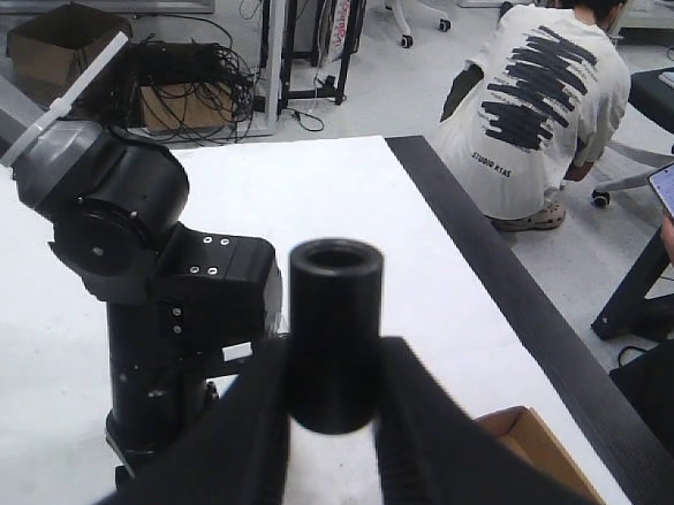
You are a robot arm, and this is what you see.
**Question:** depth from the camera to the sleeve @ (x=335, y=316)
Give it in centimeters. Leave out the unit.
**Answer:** 10.2

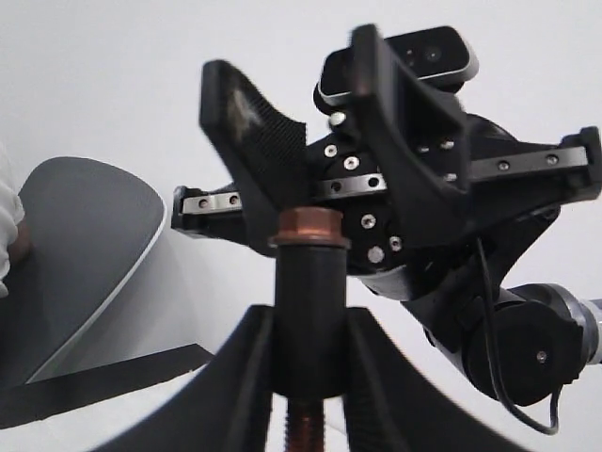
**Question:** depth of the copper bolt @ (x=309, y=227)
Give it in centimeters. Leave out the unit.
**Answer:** 10.9

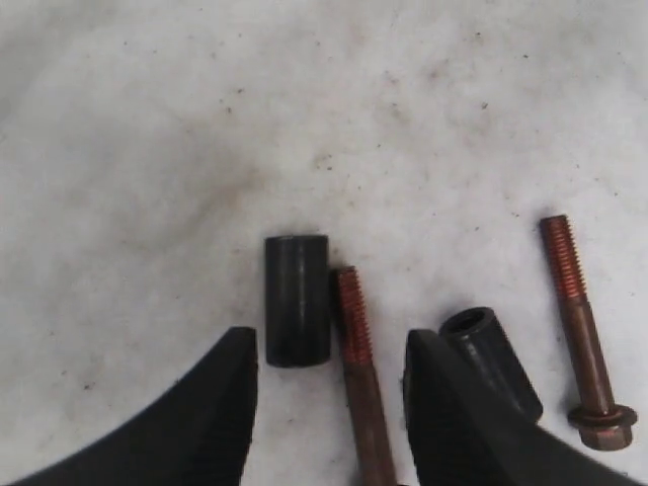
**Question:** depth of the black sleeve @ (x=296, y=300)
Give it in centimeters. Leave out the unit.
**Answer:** 12.9

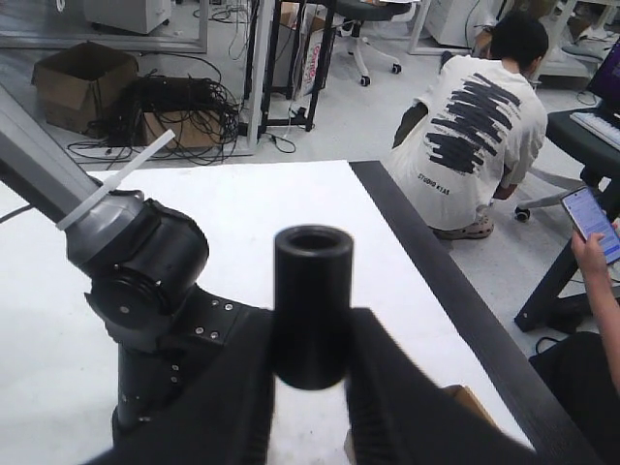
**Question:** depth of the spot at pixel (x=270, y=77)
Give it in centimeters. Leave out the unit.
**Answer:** 223.3

